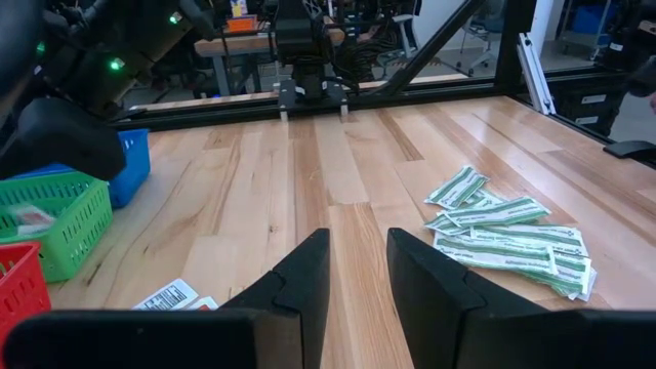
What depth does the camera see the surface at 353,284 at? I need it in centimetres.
Approx. 25.3 cm.
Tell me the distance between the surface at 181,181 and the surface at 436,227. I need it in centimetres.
Approx. 30.8 cm.
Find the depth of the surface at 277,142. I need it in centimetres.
Approx. 50.0 cm.
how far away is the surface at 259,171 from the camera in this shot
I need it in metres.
Approx. 0.425 m.
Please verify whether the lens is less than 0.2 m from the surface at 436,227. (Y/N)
N.
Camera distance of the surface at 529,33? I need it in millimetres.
Approx. 549 mm.
